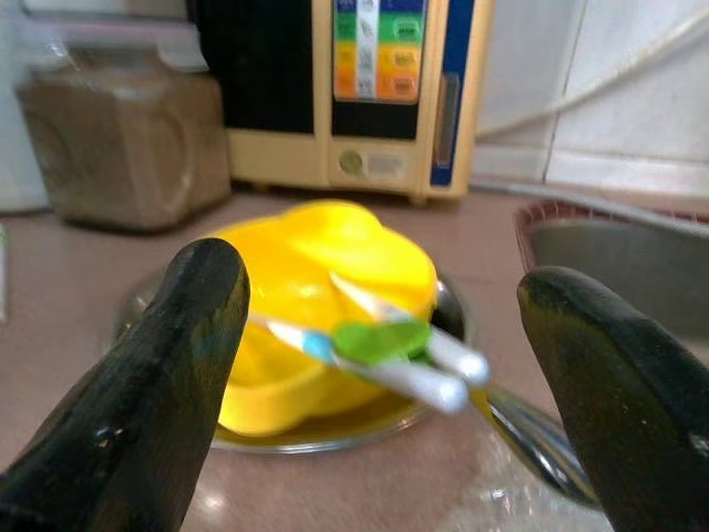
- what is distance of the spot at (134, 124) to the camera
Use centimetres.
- about 29.9 centimetres
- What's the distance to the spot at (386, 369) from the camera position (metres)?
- about 0.116 metres
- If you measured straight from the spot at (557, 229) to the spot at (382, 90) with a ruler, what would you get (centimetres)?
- about 22.0 centimetres
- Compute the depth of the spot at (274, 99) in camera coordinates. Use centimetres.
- about 37.2 centimetres
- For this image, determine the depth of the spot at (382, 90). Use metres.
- about 0.355 metres
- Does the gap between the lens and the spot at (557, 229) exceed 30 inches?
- no
